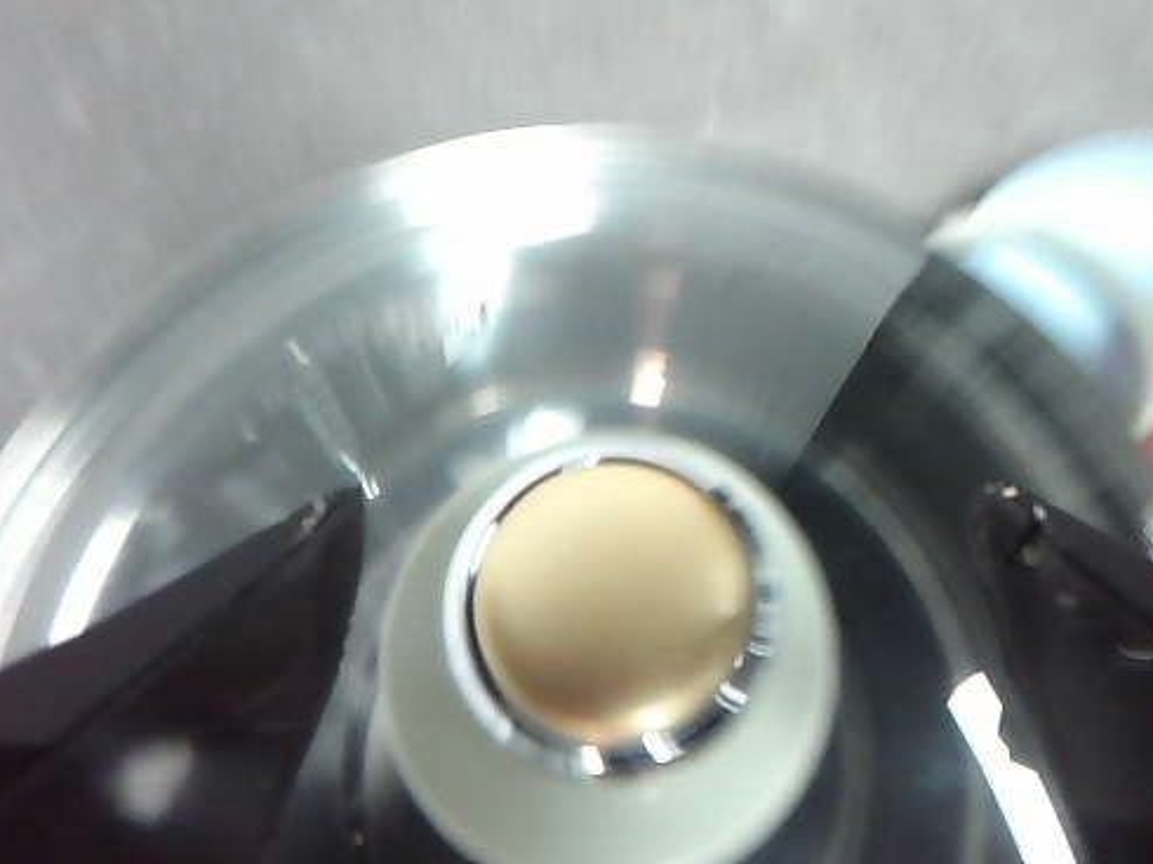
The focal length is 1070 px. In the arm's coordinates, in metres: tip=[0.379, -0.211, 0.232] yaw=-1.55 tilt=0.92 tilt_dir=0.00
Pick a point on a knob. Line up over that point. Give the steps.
Knob: pixel (610, 603)
Where the gripper would land: (669, 575)
Error right in the picture ≈ -0.008 m
Error up in the picture ≈ -0.004 m
Picture right, in the arm's axes = (cos(yaw), sin(yaw)) = (cos(-1.55), sin(-1.55)) = (0.021, -1.000)
Picture up, in the arm's axes = (-sin(yaw), cos(yaw)) = (1.000, 0.021)
Move = error right · picture right + error up · picture up = -0.008 · (0.021, -1.000) + (-0.004) · (1.000, 0.021) = (-0.004, 0.008) m
New position = tip + move = (0.379, -0.211) + (-0.004, 0.008) = (0.375, -0.203) m
Length of the move = √((-0.004)² + 0.008²) = 0.009 m
Lined up before moving (within 0.02 m)? 0.009 < 0.02, so yes
